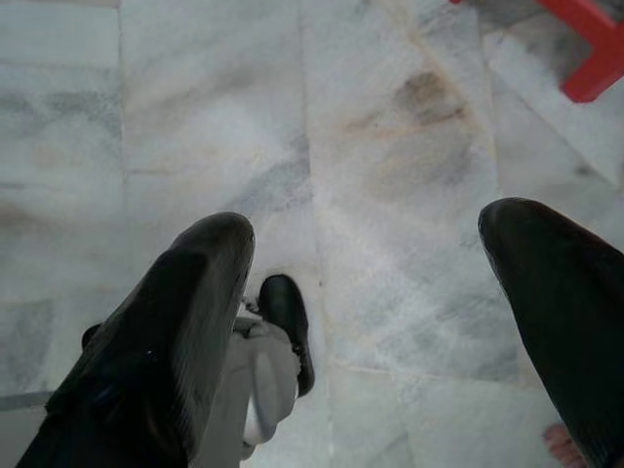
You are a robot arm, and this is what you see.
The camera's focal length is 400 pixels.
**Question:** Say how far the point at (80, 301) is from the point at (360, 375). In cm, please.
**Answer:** 46.1

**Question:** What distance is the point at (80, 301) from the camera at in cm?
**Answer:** 62.2

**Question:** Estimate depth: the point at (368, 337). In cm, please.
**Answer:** 62.6

